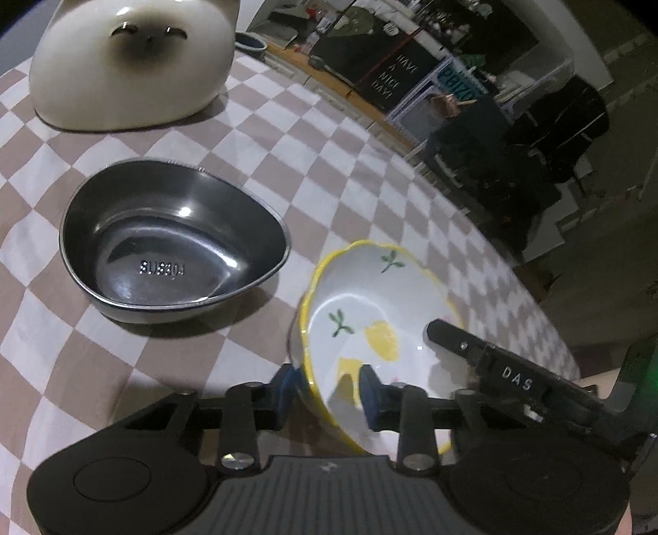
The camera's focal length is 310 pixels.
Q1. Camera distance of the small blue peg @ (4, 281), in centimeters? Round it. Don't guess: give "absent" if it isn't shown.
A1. absent

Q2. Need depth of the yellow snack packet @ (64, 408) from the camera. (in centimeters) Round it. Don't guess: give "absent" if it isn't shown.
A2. absent

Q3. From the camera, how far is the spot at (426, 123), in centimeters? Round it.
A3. 156

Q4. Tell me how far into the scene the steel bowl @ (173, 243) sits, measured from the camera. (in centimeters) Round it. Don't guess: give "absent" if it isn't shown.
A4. 16

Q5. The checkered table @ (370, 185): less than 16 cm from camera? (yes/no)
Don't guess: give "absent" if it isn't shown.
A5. no

